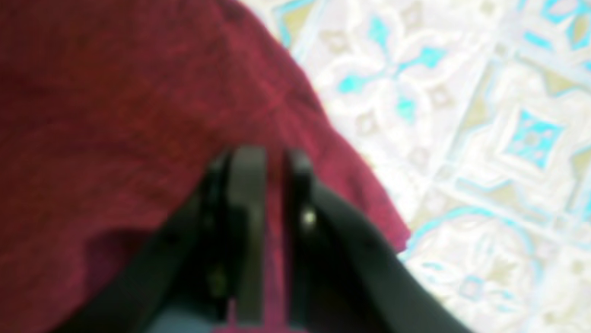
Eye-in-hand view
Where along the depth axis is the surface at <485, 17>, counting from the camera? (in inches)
Approximately 9.4 inches.

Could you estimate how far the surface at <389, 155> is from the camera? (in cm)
It's about 22.0 centimeters away.

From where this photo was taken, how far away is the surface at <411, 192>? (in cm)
I'd estimate 22.2 centimeters.

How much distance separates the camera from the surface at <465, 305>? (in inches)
The depth is 8.8 inches.

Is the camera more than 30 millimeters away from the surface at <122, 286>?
yes

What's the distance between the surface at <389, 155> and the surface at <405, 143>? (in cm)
1.1 centimeters

